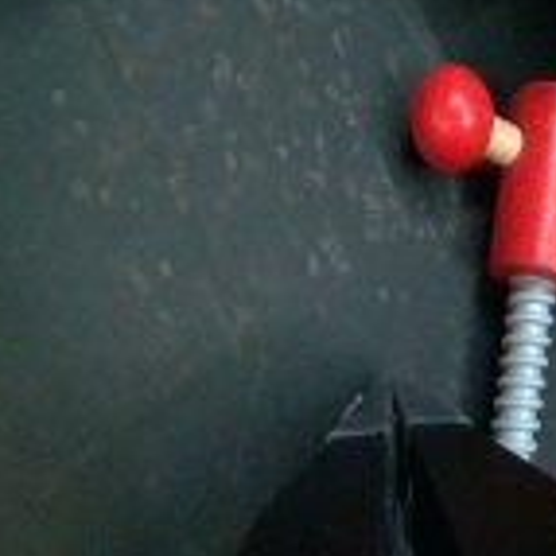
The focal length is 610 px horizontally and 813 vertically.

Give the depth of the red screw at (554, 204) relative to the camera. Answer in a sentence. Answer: In camera coordinates, the red screw at (554, 204) has a depth of 0.118 m.
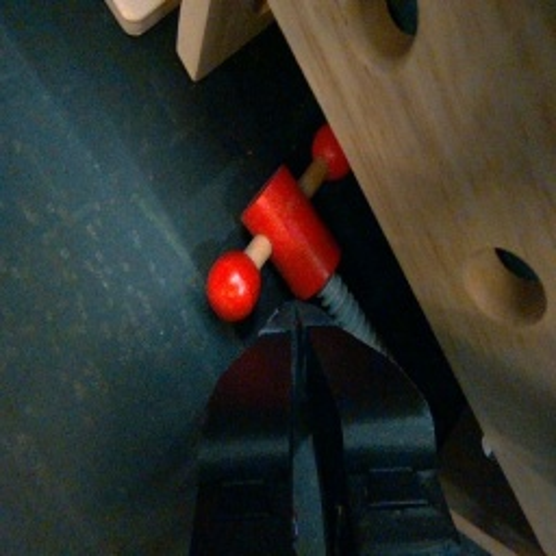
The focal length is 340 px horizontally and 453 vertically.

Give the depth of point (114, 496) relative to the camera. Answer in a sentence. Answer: The estimated depth of point (114, 496) from the camera is 0.109 m.
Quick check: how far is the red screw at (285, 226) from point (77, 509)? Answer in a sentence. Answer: The direct distance between the red screw at (285, 226) and point (77, 509) works out to 0.094 m.
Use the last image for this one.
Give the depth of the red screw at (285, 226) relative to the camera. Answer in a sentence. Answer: Seen from the camera, the red screw at (285, 226) lies at a depth of 0.116 m.
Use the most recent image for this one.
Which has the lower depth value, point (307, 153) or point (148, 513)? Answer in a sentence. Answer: Comparing how far point (307, 153) and point (148, 513) are from the camera, the nearer is point (148, 513).
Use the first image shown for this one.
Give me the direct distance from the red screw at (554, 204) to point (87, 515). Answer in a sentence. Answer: Measured point to point, the red screw at (554, 204) and point (87, 515) are 0.102 m apart.
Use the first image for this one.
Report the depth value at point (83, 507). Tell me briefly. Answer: Point (83, 507) sits 0.119 m from the camera.
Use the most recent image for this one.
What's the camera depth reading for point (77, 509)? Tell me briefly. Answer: Measured from the camera, point (77, 509) is 0.105 m away.
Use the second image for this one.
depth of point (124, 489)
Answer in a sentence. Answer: From the look of it, point (124, 489) is 0.110 m from the camera.
